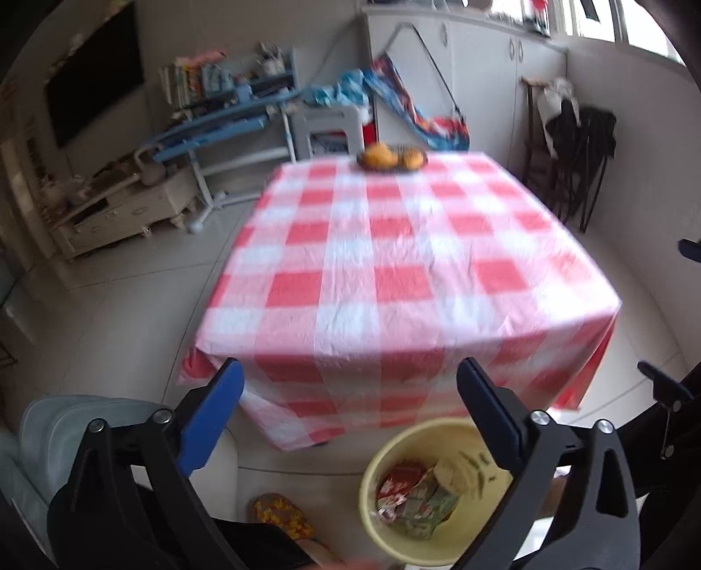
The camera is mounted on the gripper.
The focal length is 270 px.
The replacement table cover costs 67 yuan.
1. Distance of pixel (431, 111) from the lens? Answer in metres. Number only.
1.100
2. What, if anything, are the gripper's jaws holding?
Nothing
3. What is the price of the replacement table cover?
67 yuan
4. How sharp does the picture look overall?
It looks rather soft and slightly blurry.
5. Depth reading at pixel (181, 197)? Answer in metres. Number only.
1.316
6. Depth check: which is nearer the camera, pixel (431, 256) or pixel (486, 359)?
pixel (486, 359)
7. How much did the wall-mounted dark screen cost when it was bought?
The photo can't show what the screen cost.
8. So how far away from us is the red-and-white checked cloth @ (394, 280) in this picture? Answer in metres. Number only.
0.283
